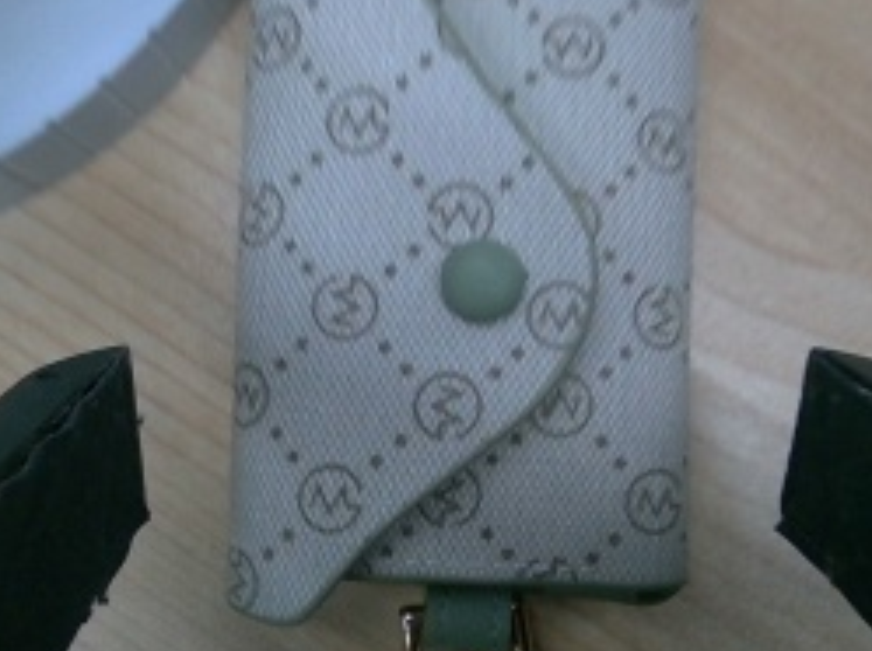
In pixel coordinates where y counts downward from the top row, which of the grey monogrammed key pouch or the round snap button near (485, 274) has the smaller y value? Answer: The grey monogrammed key pouch
Sweeping upward from the bottom border of the picture, would the round snap button near (485, 274) be reached before the grey monogrammed key pouch? Answer: Yes
